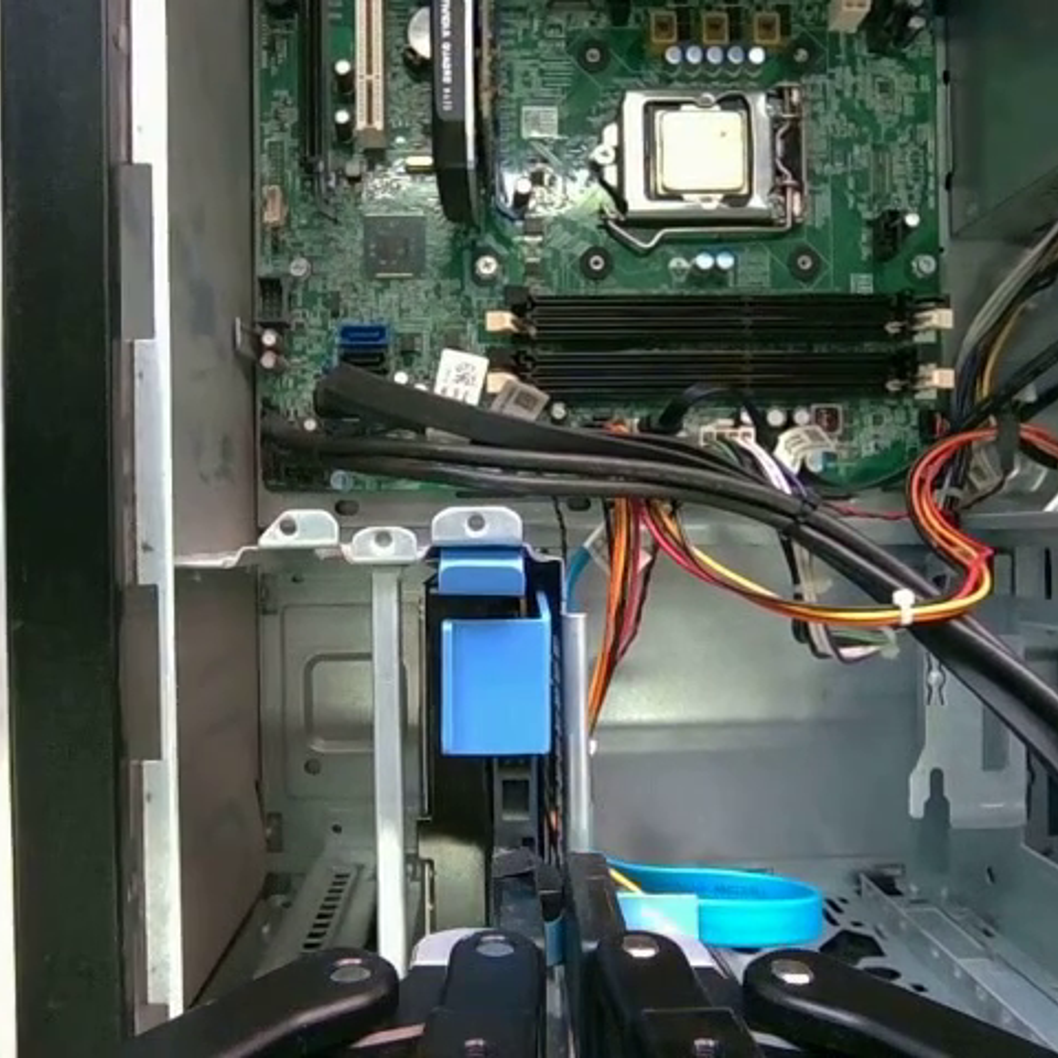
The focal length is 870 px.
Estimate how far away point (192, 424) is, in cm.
23.7
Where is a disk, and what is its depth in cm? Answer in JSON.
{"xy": [499, 686], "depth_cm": 16.8}
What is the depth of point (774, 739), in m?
0.328
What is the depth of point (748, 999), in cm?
10.1
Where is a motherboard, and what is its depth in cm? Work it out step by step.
Position in the image: (677, 219)
Edge pixels: (258, 241), (937, 241)
Apparent span = 937 - 258 = 679 px
True span ~ 24.5 cm
Depth = focal length * true span / apparent span = 870 * 24.5 / 679 = 31.4 cm
